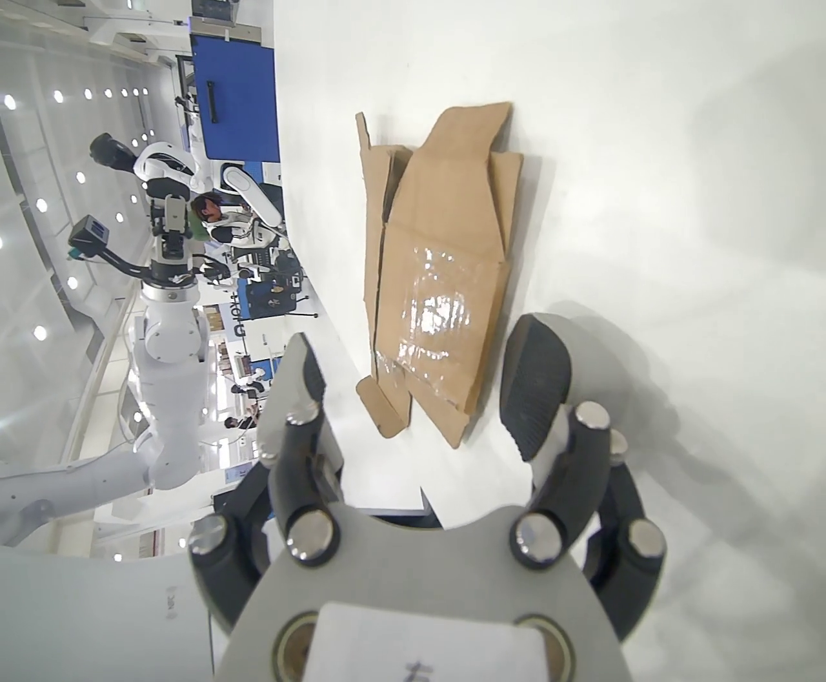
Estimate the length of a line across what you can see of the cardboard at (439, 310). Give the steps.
True size ≈ 16.4 cm
Edges: (439, 118), (440, 431)
Size in pixels = √((440 − 439)² + (431 − 118)²) = 313 px
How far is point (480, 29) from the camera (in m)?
0.121
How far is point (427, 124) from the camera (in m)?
0.162
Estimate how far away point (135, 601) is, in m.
0.321
